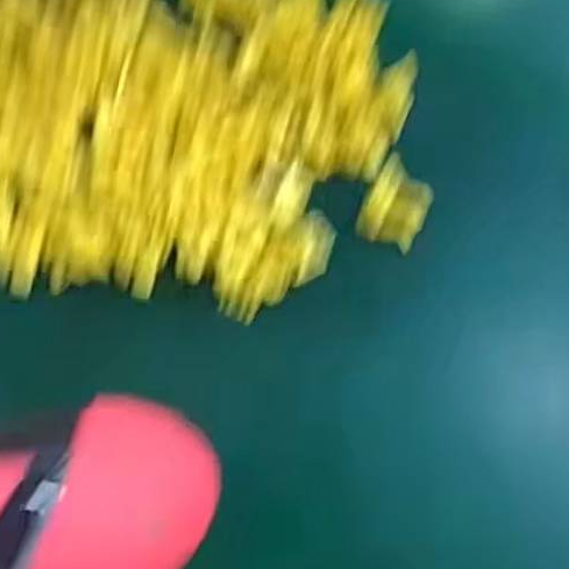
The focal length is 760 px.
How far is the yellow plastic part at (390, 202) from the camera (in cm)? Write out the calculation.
Endpoints: (398, 156), (361, 235)
Physical span ~ 4.6 cm
Span in pixels = sqrt((398 - 361)**2 + (235 - 156)**2) = 87 px
Distance from the camera = focal length * physical span / span in pixels = 760 * 4.6 / 87 = 40.2 cm
